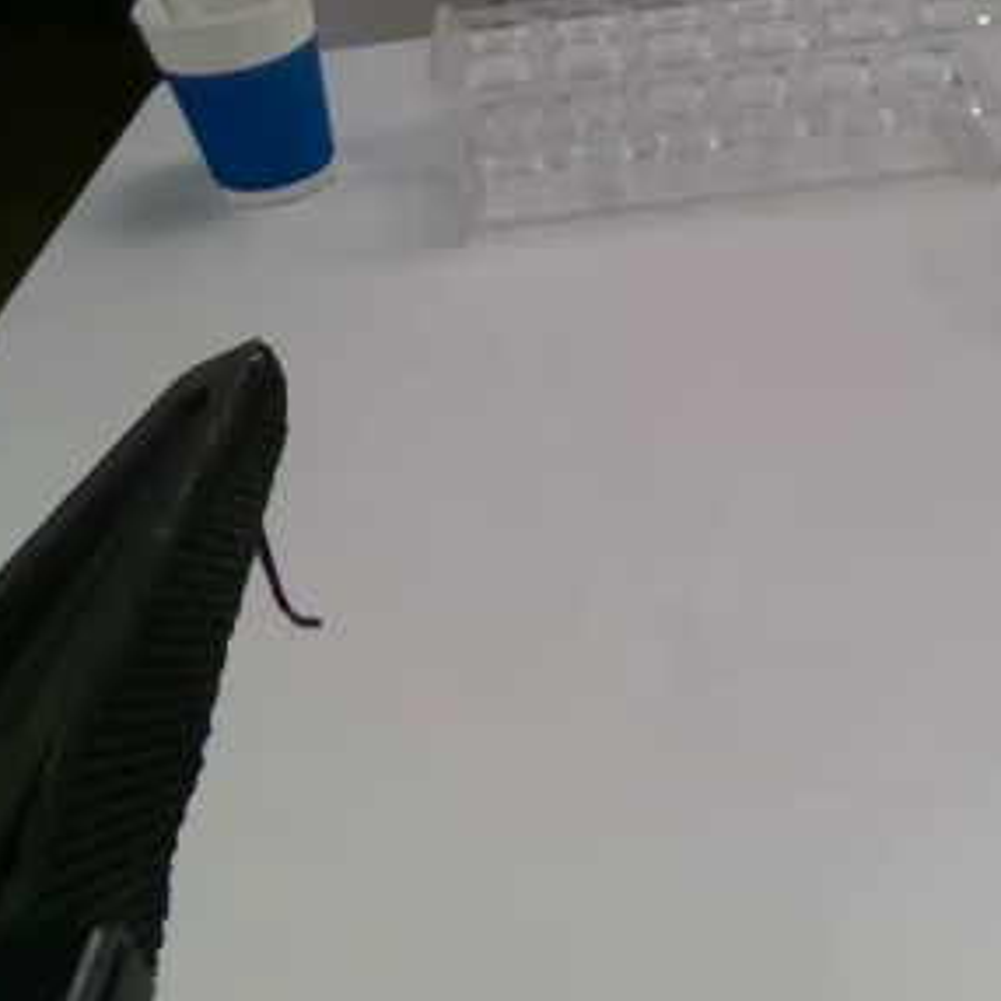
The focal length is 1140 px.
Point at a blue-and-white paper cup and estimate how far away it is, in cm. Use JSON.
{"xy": [243, 64], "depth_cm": 48.3}
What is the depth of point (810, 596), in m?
0.32
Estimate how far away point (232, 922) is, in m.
0.26
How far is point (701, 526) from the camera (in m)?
0.34
